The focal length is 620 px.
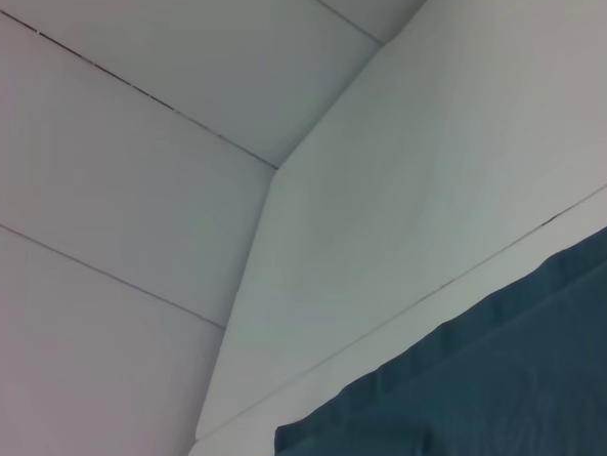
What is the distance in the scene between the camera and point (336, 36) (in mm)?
1052

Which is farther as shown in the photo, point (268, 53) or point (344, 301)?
point (268, 53)

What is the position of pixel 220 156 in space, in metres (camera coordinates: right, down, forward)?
(-0.169, -0.146, 1.265)

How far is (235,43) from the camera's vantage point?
108.4 cm

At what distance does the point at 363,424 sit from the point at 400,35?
26.78 inches

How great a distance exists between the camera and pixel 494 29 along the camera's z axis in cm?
68.6

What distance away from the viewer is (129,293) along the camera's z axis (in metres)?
1.060

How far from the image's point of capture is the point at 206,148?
1254 mm

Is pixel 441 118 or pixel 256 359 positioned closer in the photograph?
pixel 441 118

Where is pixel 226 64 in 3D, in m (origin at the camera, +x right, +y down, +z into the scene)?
(-0.137, -0.293, 1.120)

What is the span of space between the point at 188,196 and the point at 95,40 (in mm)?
317

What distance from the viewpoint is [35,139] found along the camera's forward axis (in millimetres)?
1075

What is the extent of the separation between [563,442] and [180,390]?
2.597 ft

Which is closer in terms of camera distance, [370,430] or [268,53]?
[370,430]

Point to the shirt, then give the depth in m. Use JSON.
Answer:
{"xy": [487, 399], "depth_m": 0.410}

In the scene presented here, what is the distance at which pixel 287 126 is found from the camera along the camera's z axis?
1.222 metres

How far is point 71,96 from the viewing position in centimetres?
113.9

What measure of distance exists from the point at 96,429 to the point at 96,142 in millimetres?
500
